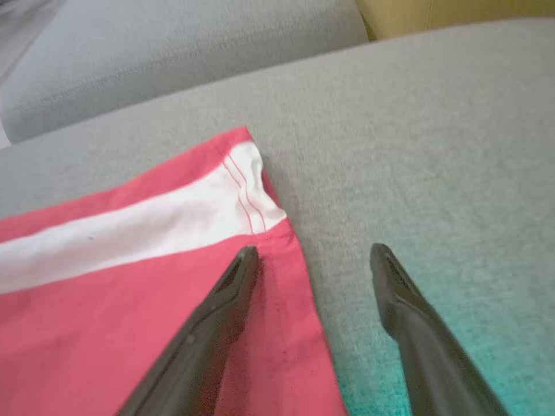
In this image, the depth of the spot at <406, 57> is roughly 207 millimetres.
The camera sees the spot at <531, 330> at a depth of 83 millimetres.
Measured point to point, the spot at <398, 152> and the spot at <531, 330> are 95 millimetres apart.
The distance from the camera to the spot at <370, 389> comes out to 85 millimetres.
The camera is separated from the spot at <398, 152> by 143 millimetres.
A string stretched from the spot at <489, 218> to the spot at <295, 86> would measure 154 millimetres.
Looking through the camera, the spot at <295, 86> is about 209 millimetres away.
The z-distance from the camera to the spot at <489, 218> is 110 millimetres.
